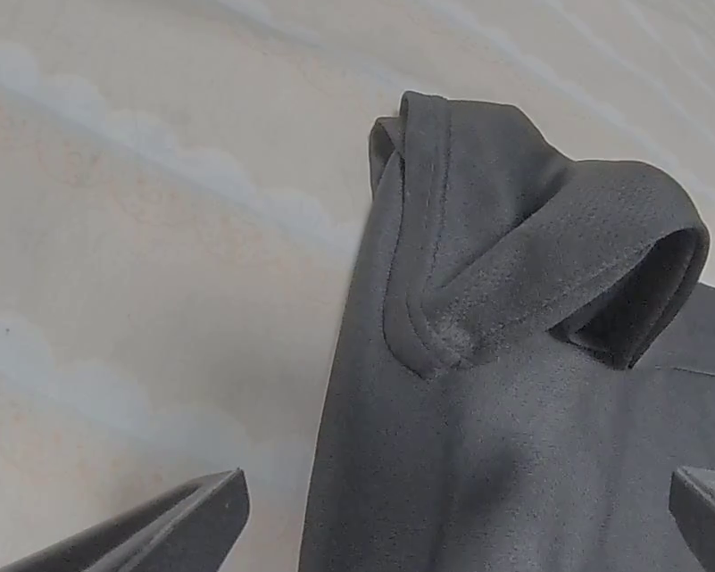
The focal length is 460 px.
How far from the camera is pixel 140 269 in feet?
0.440

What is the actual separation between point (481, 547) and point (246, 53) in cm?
19.3

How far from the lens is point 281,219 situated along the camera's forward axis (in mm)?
151

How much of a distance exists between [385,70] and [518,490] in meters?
0.174

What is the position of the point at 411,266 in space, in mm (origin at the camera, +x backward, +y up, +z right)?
(-153, 7, 18)

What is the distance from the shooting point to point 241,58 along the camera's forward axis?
16.4cm

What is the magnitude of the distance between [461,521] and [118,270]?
0.421 ft

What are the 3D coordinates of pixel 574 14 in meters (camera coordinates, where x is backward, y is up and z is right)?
(-0.263, 0.189, 0.143)

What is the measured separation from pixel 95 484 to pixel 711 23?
0.702m

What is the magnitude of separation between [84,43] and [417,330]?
15.3 cm

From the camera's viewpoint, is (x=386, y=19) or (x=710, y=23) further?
(x=710, y=23)

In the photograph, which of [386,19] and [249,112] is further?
[386,19]

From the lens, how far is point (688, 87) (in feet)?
1.004

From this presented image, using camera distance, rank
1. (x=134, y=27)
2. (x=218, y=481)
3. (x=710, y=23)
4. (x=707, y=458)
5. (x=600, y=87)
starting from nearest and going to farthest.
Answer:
1. (x=218, y=481)
2. (x=134, y=27)
3. (x=707, y=458)
4. (x=600, y=87)
5. (x=710, y=23)

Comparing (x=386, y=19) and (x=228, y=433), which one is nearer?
(x=228, y=433)

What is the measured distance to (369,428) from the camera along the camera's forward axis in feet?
0.448

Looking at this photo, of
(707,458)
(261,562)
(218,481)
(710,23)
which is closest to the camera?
(218,481)

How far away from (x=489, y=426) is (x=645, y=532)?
94mm

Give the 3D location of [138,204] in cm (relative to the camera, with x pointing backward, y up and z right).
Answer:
(-13.9, 2.4, -6.8)

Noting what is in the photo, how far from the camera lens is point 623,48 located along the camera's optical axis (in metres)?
0.276

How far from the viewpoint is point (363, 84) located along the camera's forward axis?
0.588 ft

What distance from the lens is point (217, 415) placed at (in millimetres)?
129

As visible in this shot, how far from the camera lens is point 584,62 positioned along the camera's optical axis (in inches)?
9.73
